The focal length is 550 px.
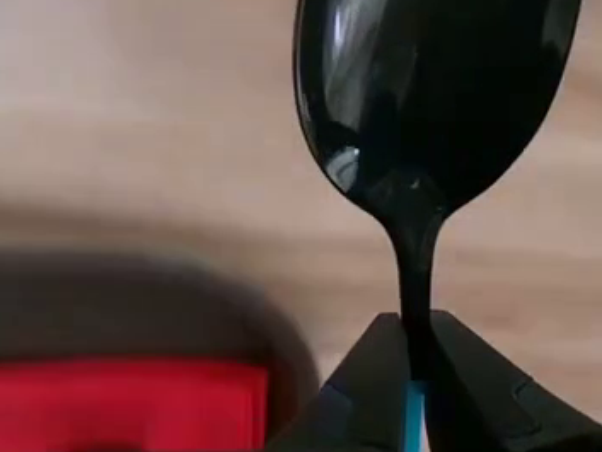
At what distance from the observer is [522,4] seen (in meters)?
0.084

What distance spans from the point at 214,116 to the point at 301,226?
4.8 cm

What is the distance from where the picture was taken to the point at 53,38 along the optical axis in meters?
0.168

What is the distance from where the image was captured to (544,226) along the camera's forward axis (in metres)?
0.203

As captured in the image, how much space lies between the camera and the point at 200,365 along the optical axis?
8.53 inches

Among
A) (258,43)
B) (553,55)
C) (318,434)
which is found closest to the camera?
(318,434)

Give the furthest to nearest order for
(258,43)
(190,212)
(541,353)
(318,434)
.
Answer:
(541,353) → (190,212) → (258,43) → (318,434)

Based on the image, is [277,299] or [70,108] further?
[277,299]

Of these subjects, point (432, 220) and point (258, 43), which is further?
point (258, 43)

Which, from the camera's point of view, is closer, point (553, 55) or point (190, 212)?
point (553, 55)

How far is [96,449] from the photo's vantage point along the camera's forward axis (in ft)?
0.721

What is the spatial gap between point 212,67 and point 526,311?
0.504 ft

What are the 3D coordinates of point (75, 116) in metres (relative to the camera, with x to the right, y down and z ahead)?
(-0.068, -0.033, 0.178)

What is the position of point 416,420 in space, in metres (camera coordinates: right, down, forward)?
(0.019, 0.033, 0.090)

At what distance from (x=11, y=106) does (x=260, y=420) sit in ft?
0.453

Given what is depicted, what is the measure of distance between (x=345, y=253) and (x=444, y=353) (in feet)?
0.405

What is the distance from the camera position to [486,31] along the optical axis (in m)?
0.085

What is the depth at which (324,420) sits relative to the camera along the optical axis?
0.063m

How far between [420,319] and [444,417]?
22mm

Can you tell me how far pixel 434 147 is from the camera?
0.297ft

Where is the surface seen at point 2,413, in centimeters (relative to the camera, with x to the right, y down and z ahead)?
(-10.8, 6.9, 21.1)

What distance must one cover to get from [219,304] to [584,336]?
0.155m

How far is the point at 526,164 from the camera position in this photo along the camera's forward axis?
19.2cm
